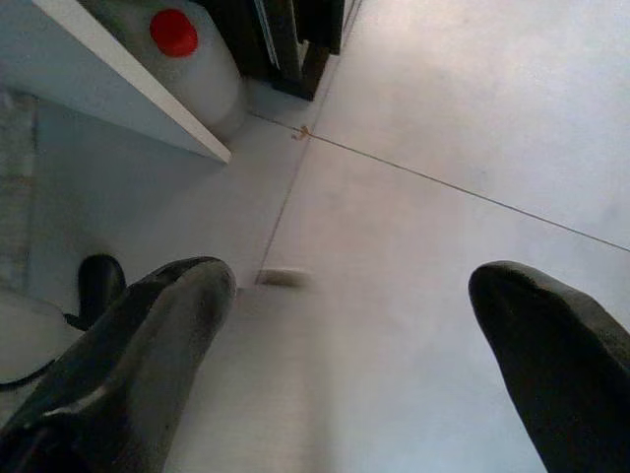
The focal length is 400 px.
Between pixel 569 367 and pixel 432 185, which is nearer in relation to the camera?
pixel 569 367

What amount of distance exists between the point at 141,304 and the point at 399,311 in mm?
584

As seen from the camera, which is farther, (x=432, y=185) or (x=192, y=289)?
(x=432, y=185)

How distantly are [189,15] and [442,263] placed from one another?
474 mm

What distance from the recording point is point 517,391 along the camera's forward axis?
0.086 metres

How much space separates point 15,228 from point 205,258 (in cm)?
70.2

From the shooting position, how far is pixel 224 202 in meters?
0.619

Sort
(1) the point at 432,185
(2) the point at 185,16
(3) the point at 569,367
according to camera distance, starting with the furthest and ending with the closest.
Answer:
(1) the point at 432,185, (2) the point at 185,16, (3) the point at 569,367

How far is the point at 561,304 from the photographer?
0.234 ft

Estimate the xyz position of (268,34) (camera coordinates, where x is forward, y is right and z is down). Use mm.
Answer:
(451, -56, -227)

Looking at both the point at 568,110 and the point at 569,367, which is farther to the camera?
the point at 568,110

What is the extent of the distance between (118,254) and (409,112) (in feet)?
1.674

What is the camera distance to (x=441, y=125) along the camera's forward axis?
61.5 cm

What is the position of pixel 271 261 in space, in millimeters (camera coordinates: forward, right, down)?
(616, -71, 44)

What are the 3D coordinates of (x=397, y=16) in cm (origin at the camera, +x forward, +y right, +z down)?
(61.9, 12.6, -34.2)

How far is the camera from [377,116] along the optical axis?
0.617 metres

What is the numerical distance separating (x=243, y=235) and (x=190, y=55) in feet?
0.949

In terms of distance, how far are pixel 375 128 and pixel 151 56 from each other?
1.136 ft

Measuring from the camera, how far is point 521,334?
3.24 inches

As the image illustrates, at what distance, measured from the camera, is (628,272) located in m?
0.618

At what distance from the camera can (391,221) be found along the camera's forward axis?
61.5 cm

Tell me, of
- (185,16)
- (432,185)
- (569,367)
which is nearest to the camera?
(569,367)

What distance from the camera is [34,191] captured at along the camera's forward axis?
62.7 cm
